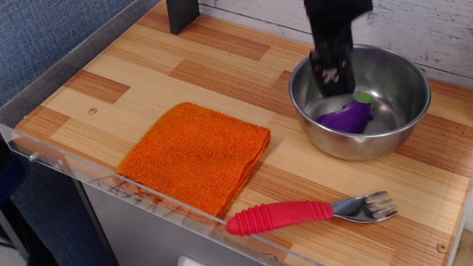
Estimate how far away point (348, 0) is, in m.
0.365
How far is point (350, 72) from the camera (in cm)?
37.7
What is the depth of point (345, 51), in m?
0.366
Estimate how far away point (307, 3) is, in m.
0.369
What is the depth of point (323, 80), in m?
0.395
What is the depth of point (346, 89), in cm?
40.2
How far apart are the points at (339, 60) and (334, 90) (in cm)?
4.0
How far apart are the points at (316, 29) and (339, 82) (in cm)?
5.1
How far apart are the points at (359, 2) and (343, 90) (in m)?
0.072
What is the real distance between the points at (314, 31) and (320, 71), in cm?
3.0
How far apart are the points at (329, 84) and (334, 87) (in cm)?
0.4
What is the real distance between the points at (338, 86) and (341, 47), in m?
0.041
